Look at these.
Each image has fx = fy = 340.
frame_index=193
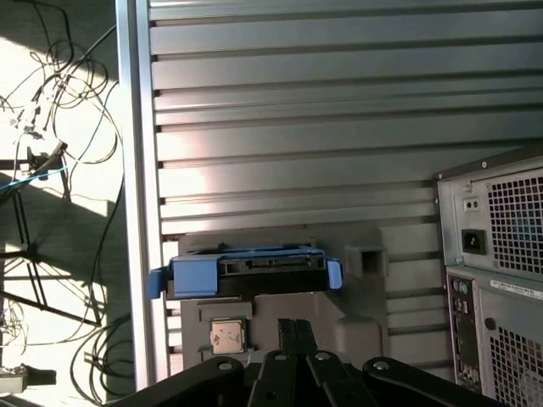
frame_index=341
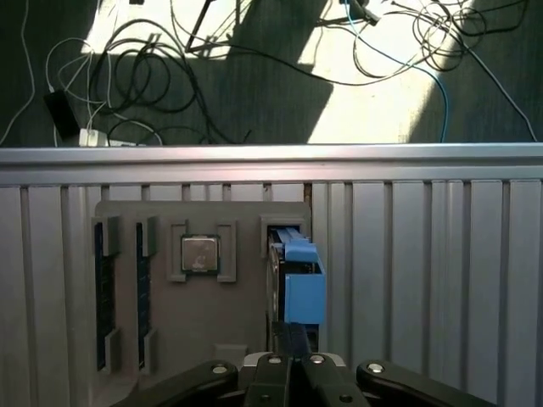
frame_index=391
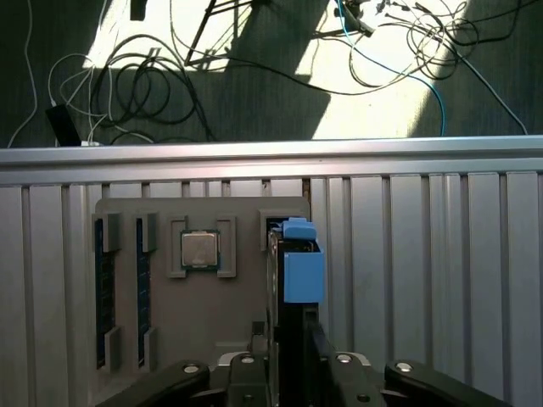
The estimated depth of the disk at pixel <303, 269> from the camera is 17.4 centimeters.
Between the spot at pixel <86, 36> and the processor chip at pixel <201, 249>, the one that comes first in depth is the processor chip at pixel <201, 249>.
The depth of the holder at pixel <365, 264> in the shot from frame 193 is 34.5 centimeters.
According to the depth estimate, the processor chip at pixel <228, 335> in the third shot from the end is 33.8 centimeters from the camera.
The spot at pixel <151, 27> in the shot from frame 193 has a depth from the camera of 36.9 centimeters.
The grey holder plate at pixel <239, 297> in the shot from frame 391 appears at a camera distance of 32.4 centimeters.
